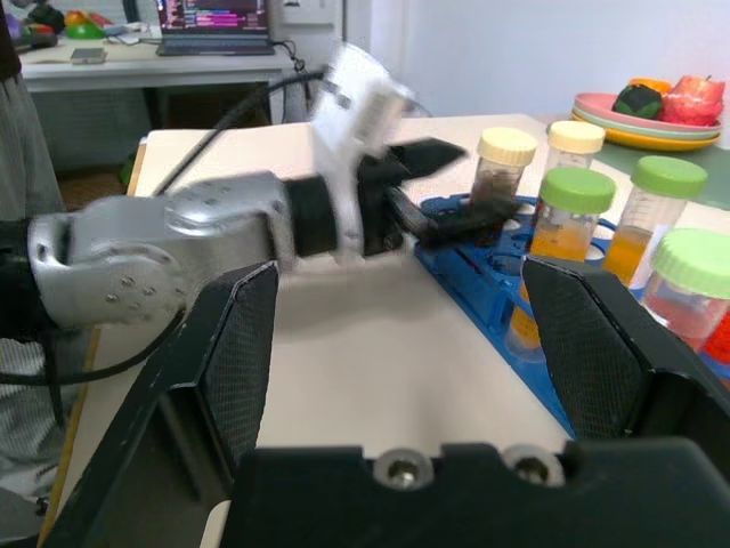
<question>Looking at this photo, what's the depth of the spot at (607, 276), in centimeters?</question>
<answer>8.0</answer>
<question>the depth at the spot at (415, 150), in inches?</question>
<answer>11.1</answer>
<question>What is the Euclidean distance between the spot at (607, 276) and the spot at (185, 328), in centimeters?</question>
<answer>7.2</answer>
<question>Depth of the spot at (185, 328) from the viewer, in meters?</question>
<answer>0.070</answer>
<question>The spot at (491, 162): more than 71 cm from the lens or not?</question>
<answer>nope</answer>
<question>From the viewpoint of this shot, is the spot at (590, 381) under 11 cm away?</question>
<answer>yep</answer>
